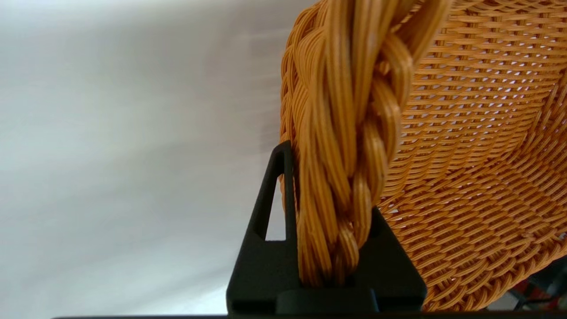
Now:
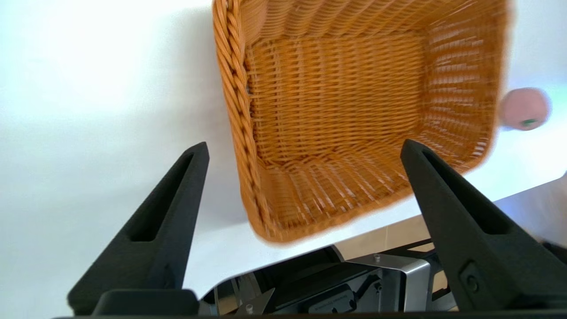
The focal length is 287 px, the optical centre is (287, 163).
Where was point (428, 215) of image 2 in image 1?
on the gripper
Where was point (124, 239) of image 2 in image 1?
on the gripper
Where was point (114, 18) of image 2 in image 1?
out of view
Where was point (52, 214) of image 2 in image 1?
out of view
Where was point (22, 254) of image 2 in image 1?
out of view
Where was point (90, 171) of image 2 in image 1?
[31, 204]
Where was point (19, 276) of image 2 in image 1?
out of view
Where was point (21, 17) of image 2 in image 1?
out of view
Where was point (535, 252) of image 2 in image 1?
on the gripper
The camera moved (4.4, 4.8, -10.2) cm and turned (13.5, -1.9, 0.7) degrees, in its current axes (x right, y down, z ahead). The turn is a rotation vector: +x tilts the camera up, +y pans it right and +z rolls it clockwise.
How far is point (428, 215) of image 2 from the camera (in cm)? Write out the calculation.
Match in image 1: it moves with the camera, so can't triangulate
Depth ~ 10.4 cm
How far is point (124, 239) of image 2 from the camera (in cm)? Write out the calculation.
Match in image 1: it moves with the camera, so can't triangulate
Depth ~ 7.4 cm
